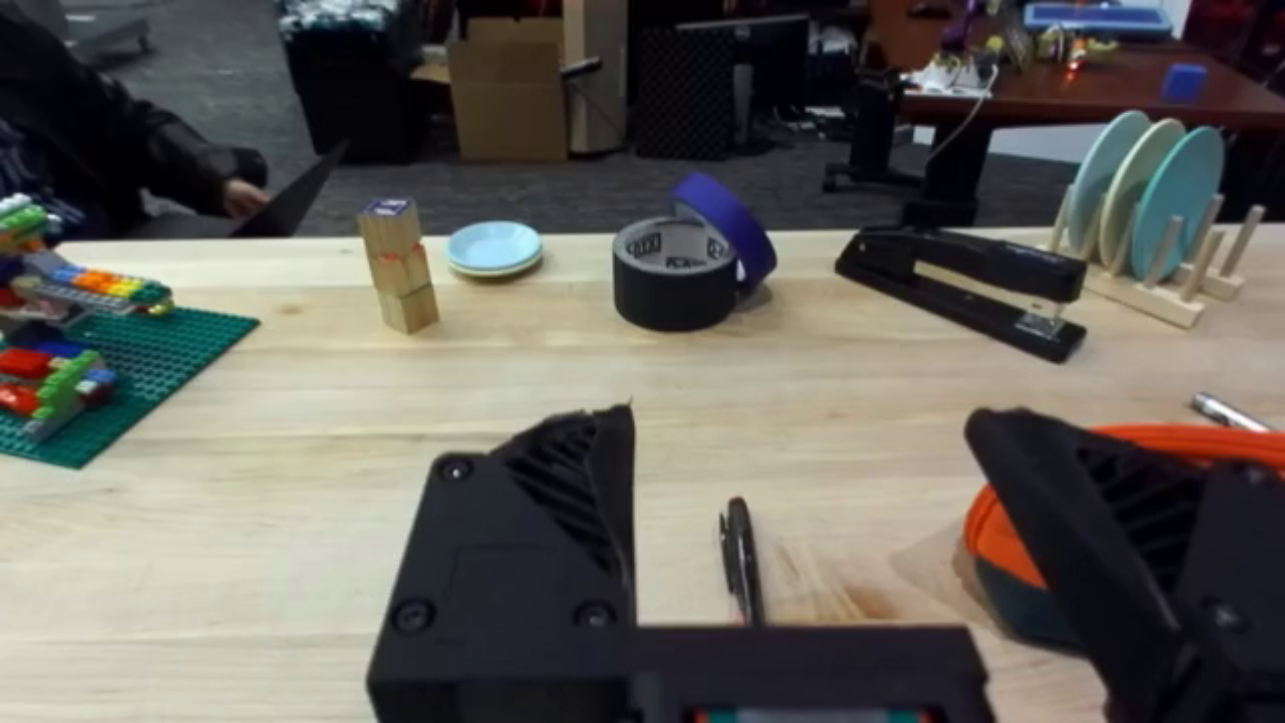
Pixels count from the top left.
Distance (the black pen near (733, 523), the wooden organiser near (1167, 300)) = 39.4 cm
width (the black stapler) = 6.0 cm
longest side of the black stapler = 14.9 cm
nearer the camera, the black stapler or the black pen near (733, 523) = the black pen
